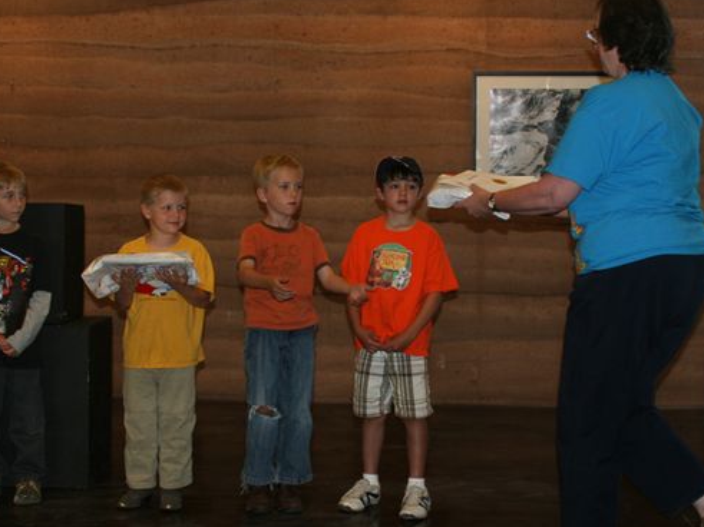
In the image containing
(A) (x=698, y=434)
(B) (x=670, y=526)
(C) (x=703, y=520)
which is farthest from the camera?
(A) (x=698, y=434)

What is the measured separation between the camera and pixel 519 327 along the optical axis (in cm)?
681

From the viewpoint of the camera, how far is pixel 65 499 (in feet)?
14.7

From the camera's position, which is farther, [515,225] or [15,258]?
[515,225]

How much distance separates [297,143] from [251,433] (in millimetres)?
2867

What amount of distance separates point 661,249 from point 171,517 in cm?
215

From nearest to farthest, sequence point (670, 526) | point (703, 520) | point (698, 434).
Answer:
point (703, 520) < point (670, 526) < point (698, 434)

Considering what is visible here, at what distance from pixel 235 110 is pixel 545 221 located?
6.61ft

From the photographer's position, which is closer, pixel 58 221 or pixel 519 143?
pixel 58 221

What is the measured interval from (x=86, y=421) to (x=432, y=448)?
5.87 ft

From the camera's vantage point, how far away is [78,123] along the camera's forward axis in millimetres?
6955

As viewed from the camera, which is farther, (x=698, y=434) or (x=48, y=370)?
(x=698, y=434)

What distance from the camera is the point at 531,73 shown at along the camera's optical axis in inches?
262

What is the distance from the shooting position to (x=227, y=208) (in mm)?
6902

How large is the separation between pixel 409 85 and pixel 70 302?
284 centimetres

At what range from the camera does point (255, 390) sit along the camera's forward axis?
4.32 metres

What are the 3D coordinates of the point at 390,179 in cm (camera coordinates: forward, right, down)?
(431, 15, -32)

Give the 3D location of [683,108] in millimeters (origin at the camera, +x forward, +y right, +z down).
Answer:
(3245, 968, -454)

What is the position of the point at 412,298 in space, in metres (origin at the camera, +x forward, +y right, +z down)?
(4.32, 0.23, 0.14)

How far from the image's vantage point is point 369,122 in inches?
268

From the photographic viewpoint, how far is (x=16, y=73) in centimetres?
696

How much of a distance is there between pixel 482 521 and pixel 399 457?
1.13 m

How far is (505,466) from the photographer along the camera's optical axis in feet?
17.0
